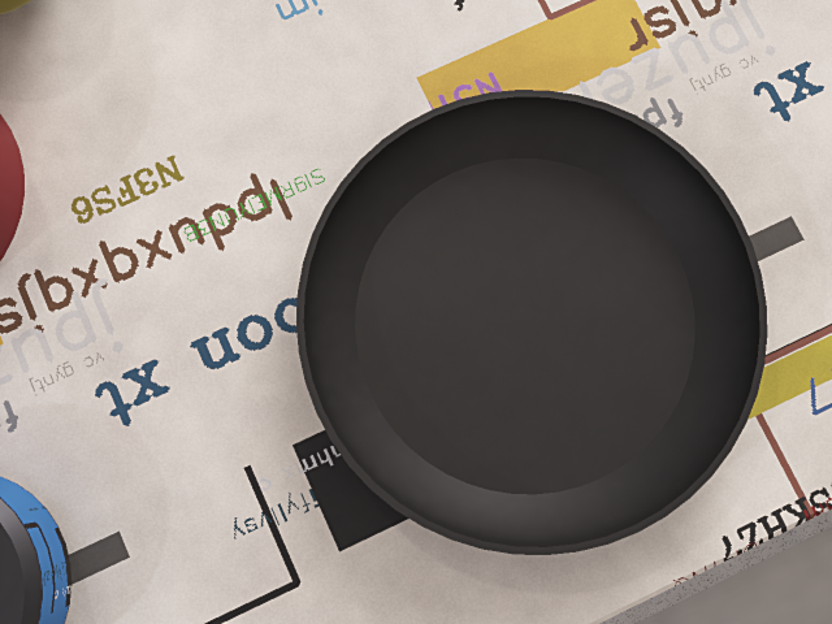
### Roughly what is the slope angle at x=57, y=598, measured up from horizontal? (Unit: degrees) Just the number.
90

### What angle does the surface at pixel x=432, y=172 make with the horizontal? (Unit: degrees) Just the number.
38

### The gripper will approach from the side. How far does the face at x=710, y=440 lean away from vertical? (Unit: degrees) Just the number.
35

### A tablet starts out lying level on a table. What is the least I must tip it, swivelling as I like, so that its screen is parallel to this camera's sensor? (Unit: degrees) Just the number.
9

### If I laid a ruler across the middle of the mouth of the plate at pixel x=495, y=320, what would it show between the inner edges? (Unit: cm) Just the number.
16

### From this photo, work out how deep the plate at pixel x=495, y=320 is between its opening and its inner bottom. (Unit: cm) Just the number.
2

